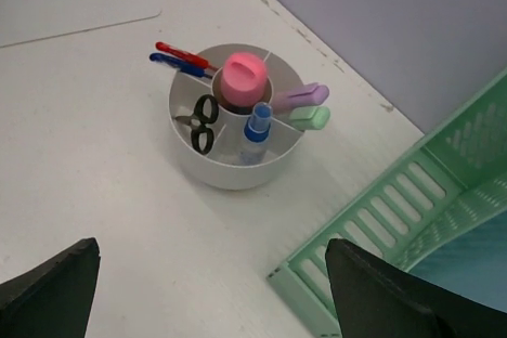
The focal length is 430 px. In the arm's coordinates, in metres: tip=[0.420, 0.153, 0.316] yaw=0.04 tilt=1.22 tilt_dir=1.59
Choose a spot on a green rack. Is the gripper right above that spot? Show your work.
Green rack: pixel (490, 158)
Where the gripper would land: (191, 318)
Gap right in the image: about 0.316 m
Gap up in the image: about 0.158 m
Image right, in the arm's axes = (cos(yaw), sin(yaw)) = (cos(0.04), sin(0.04)) = (0.999, 0.040)
Image up, in the arm's axes = (-sin(yaw), cos(yaw)) = (-0.040, 0.999)
Move = gap right * image right + gap up * image up = 0.316 * (0.999, 0.040) + 0.158 * (-0.040, 0.999) = (0.309, 0.170) m
Target = tip + move = (0.420, 0.153) + (0.309, 0.170) = (0.729, 0.323) m
Distance to move = sqrt(0.309^2 + 0.170^2) = 0.353 m
Lined up (within 0.02 m)? 0.353 >= 0.02, so no
